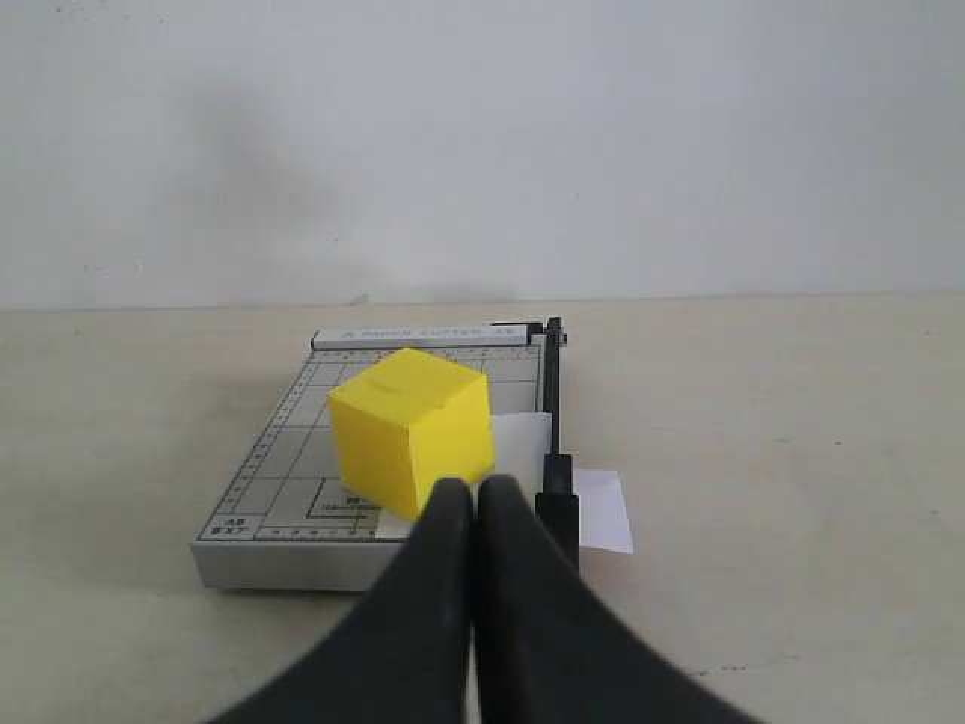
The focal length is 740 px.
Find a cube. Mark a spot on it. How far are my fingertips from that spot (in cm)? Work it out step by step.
Where the fingertips would meet: pixel (475, 532), depth ≈ 12.1 cm
Cube: pixel (410, 418), depth ≈ 36.1 cm
Ahead = object depth − fingertip depth = 36.1 − 12.1 = 24.0 cm
Right of the fingertips ≈ -3.1 cm
Down from the fingertips ≈ 1.3 cm
Total distance = √(ahead² + right² + down²) = √(24.0² + (-3.1)² + 1.3²) = 24.2 cm
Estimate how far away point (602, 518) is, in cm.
39.0
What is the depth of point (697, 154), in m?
0.62
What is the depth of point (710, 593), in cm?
37.5
